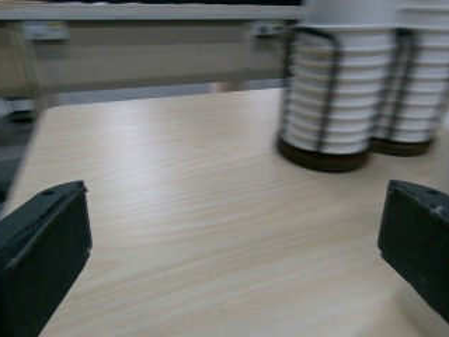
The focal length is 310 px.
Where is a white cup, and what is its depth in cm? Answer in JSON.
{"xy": [354, 14], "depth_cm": 25.0}
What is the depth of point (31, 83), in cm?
148.4
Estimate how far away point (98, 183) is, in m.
0.284
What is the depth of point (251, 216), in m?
0.251
